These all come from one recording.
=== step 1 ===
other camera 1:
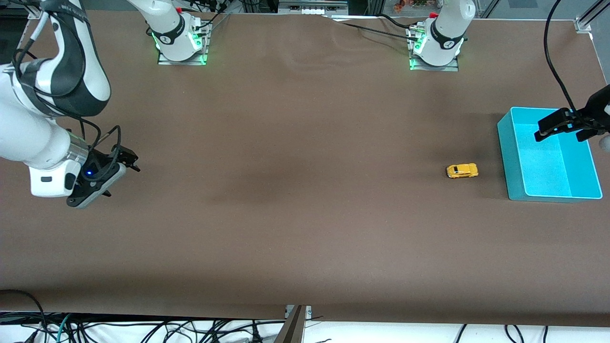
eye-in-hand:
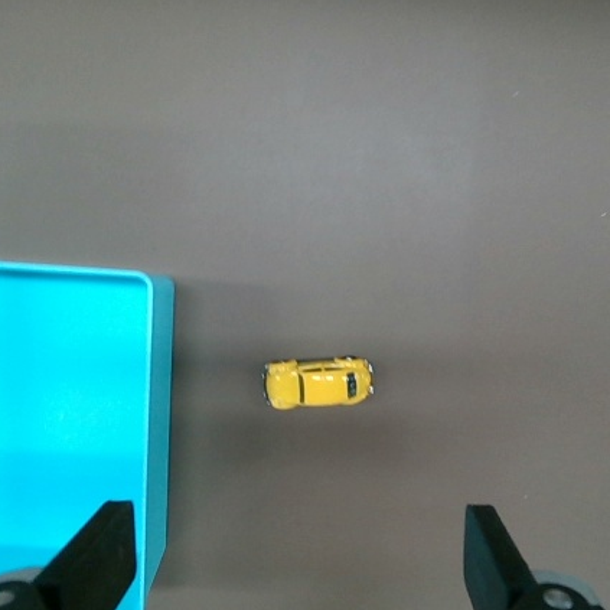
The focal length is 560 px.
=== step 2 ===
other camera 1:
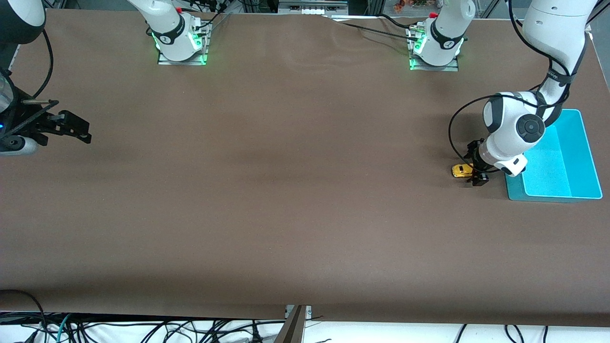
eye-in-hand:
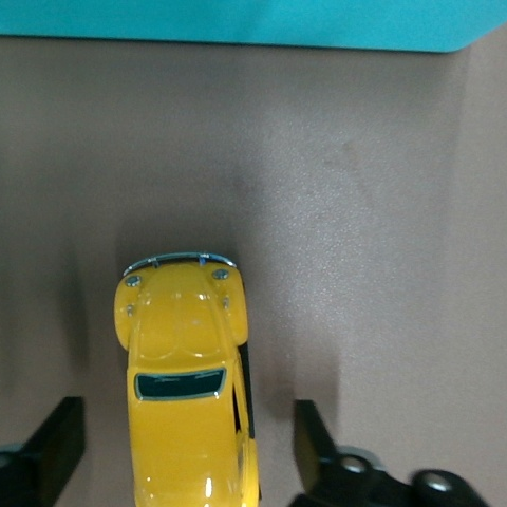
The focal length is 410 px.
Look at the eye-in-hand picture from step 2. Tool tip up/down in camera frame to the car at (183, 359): up
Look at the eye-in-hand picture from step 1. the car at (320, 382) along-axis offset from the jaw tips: 369mm
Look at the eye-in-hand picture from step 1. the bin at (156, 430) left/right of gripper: left
